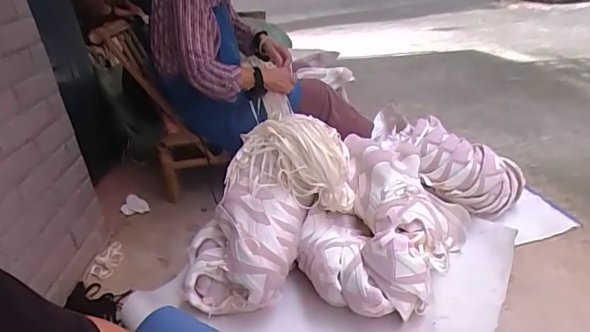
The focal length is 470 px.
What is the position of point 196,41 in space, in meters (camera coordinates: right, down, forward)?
(-0.282, -0.355, 1.356)

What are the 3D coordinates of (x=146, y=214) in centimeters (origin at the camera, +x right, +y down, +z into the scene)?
(-49.0, 15.9, 156.4)

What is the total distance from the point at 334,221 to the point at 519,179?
1.978 ft

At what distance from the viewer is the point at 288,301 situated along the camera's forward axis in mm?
1135

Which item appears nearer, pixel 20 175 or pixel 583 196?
pixel 20 175

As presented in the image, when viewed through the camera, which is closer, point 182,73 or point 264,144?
point 264,144

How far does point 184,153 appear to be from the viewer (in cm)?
162.2

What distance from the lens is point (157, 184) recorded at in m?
1.690

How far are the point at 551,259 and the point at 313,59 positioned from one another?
3.530ft

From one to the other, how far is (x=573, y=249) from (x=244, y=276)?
34.26 inches

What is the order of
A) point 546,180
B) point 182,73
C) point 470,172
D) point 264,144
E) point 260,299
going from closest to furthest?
point 260,299 → point 264,144 → point 470,172 → point 182,73 → point 546,180

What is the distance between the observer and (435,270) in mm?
1078

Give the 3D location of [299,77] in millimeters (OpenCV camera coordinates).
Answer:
(16, -312, 1679)

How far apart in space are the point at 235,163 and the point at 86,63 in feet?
3.726

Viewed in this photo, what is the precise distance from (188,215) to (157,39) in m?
0.556

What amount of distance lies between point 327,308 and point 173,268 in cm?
45.7

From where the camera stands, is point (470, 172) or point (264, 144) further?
point (470, 172)

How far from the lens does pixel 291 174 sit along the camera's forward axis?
43.36 inches

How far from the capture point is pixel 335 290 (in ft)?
3.342

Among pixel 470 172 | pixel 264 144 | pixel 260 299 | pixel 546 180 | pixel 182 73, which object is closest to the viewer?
pixel 260 299

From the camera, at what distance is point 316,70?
65.34 inches

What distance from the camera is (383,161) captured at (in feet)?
3.766

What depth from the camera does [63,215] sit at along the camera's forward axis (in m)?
1.221
